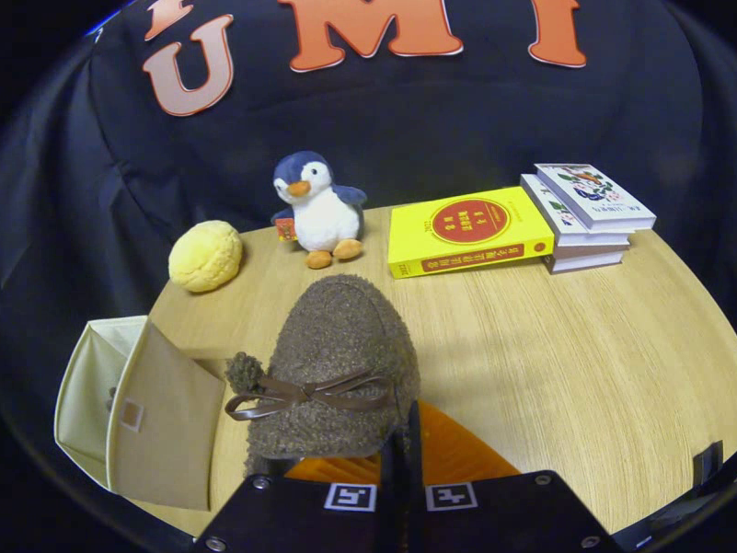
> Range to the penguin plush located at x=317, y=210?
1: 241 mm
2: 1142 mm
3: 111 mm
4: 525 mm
4
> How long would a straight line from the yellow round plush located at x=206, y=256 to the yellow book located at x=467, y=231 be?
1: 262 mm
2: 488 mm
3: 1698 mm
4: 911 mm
2
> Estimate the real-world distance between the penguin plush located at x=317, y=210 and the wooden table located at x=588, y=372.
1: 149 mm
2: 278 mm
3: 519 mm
3
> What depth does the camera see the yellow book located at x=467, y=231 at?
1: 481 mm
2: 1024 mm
1
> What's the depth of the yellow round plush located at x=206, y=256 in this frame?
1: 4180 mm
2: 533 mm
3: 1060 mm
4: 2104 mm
2
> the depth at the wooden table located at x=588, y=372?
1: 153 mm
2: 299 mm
2
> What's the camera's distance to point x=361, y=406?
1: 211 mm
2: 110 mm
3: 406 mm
2
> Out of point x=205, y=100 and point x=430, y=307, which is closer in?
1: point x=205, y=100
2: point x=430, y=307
2
